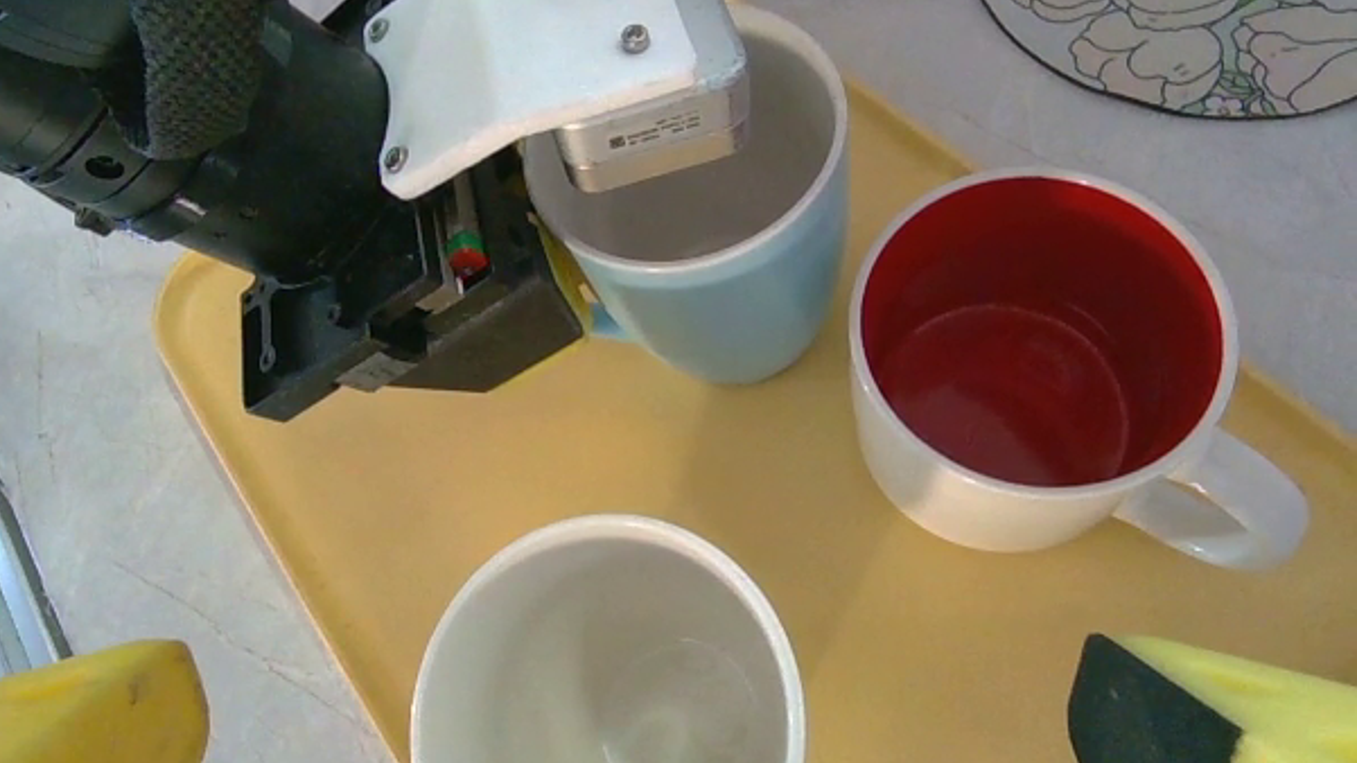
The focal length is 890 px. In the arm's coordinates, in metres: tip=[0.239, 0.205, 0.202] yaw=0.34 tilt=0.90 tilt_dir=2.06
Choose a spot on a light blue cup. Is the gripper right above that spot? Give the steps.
Light blue cup: pixel (712, 262)
Spot straight below the gripper: (758, 729)
Error right in the image ≈ 0.003 m
Error up in the image ≈ 0.093 m
Image right, in the arm's axes = (cos(yaw), sin(yaw)) = (cos(0.34), sin(0.34)) = (0.943, 0.333)
Image up, in the arm's axes = (-sin(yaw), cos(yaw)) = (-0.333, 0.943)
Move = error right * image right + error up * image up = 0.003 * (0.943, 0.333) + 0.093 * (-0.333, 0.943) = (-0.028, 0.089) m
New position = tip + move = (0.239, 0.205) + (-0.028, 0.089) = (0.211, 0.294) m
Length of the move = sqrt((-0.028)^2 + 0.089^2) = 0.093 m
Lined up (within 0.02 m)? 0.093 >= 0.02, so no
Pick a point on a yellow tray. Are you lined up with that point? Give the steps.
Yellow tray: pixel (938, 651)
Spot straight below the gripper: (758, 729)
Error right in the image ≈ 0.053 m
Error up in the image ≈ 0.021 m
Image right, in the arm's axes = (cos(yaw), sin(yaw)) = (cos(0.34), sin(0.34)) = (0.943, 0.333)
Image up, in the arm's axes = (-sin(yaw), cos(yaw)) = (-0.333, 0.943)
Move = error right * image right + error up * image up = 0.053 * (0.943, 0.333) + 0.021 * (-0.333, 0.943) = (0.043, 0.037) m
New position = tip + move = (0.239, 0.205) + (0.043, 0.037) = (0.282, 0.242) m
Length of the move = sqrt(0.043^2 + 0.037^2) = 0.057 m
Lined up (within 0.02 m)? 0.057 >= 0.02, so no
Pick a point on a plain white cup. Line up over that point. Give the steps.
Plain white cup: pixel (613, 707)
Spot straight below the gripper: (758, 729)
Error right in the image ≈ -0.043 m
Error up in the image ≈ 0.007 m
Image right, in the arm's axes = (cos(yaw), sin(yaw)) = (cos(0.34), sin(0.34)) = (0.943, 0.333)
Image up, in the arm's axes = (-sin(yaw), cos(yaw)) = (-0.333, 0.943)
Move = error right * image right + error up * image up = -0.043 * (0.943, 0.333) + 0.007 * (-0.333, 0.943) = (-0.043, -0.008) m
New position = tip + move = (0.239, 0.205) + (-0.043, -0.008) = (0.196, 0.197) m
Length of the move = sqrt((-0.043)^2 + (-0.008)^2) = 0.044 m
Lined up already (within 0.02 m)? 0.044 >= 0.02, so no
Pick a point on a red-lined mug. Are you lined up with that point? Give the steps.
Red-lined mug: pixel (1044, 326)
Spot straight below the gripper: (758, 729)
Error right in the image ≈ 0.098 m
Error up in the image ≈ 0.114 m
Image right, in the arm's axes = (cos(yaw), sin(yaw)) = (cos(0.34), sin(0.34)) = (0.943, 0.333)
Image up, in the arm's axes = (-sin(yaw), cos(yaw)) = (-0.333, 0.943)
Move = error right * image right + error up * image up = 0.098 * (0.943, 0.333) + 0.114 * (-0.333, 0.943) = (0.054, 0.140) m
New position = tip + move = (0.239, 0.205) + (0.054, 0.140) = (0.293, 0.345) m
Length of the move = sqrt(0.054^2 + 0.140^2) = 0.150 m
Lined up (within 0.02 m)? 0.150 >= 0.02, so no
